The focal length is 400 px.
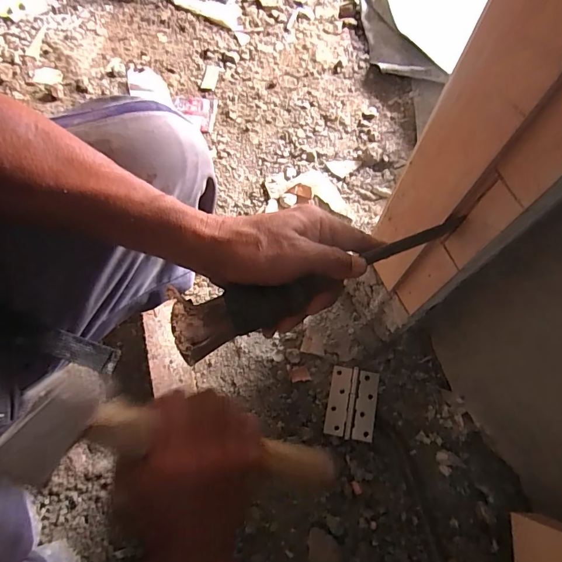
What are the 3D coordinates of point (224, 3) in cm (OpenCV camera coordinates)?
(-14.2, -69.9, 101.6)

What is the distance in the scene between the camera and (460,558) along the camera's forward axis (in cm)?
53.2

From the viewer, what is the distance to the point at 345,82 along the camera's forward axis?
0.906 meters

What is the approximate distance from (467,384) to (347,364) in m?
0.167

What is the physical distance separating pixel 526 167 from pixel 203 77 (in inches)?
32.85

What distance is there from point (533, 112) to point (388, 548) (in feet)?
1.809

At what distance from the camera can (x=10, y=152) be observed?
0.277 metres

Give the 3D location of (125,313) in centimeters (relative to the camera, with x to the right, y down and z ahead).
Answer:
(-16.2, 3.4, 42.1)

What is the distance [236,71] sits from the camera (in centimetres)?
92.4

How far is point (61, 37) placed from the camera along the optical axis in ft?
3.043

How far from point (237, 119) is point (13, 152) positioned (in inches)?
25.34

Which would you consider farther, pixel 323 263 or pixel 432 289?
pixel 432 289

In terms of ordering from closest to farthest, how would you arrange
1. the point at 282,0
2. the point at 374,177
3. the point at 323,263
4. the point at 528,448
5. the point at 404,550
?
1. the point at 323,263
2. the point at 528,448
3. the point at 404,550
4. the point at 374,177
5. the point at 282,0

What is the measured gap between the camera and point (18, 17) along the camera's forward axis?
93.8cm

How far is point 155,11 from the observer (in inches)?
39.08

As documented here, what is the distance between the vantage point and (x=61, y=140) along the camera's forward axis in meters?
0.290

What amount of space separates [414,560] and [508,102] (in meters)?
0.561

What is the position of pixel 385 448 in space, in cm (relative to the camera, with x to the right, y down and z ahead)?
(15.3, 24.5, 58.8)

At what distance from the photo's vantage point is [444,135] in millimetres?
302

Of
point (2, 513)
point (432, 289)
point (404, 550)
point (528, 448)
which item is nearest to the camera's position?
point (2, 513)

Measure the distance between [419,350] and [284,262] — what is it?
40.6 centimetres

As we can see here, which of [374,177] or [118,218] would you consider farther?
[374,177]
